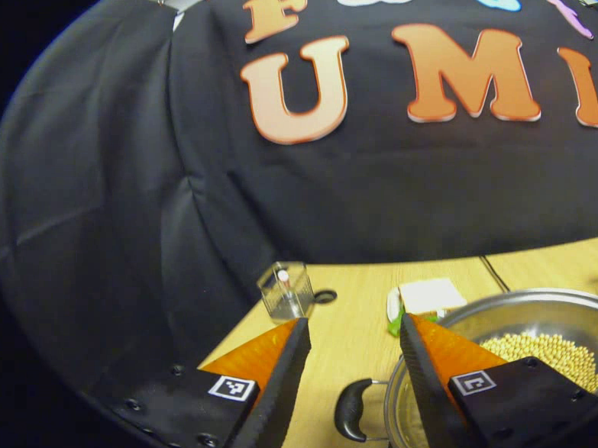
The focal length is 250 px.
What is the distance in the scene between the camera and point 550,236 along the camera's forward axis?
0.40m

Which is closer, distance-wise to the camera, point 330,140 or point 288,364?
point 288,364

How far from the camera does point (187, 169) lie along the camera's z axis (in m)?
0.68

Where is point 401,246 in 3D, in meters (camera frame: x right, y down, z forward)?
(0.277, 0.072, 0.623)

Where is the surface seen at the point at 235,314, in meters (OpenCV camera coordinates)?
(-0.215, 0.332, 0.728)

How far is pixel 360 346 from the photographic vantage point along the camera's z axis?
0.33 meters

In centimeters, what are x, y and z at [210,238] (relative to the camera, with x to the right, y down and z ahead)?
(-27.3, 5.3, 71.6)

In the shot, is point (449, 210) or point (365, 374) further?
point (449, 210)

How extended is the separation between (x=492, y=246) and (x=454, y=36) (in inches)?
25.16

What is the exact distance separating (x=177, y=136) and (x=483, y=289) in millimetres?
903

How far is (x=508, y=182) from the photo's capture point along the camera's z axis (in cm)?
42.4

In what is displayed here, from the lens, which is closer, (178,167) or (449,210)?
(449,210)

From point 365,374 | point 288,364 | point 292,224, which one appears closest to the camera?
point 288,364

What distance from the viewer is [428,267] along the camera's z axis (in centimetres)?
49.7

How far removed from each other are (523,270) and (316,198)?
0.56 metres

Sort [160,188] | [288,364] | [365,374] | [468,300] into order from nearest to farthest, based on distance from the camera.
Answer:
[288,364], [365,374], [468,300], [160,188]

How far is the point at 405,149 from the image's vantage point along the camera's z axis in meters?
0.50

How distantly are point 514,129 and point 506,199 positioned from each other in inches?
8.10

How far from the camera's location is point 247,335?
1.326 ft

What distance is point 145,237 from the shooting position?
1.800 ft

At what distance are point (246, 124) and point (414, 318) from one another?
0.68 metres

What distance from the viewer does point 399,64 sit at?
408 millimetres

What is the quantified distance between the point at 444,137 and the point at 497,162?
153 millimetres
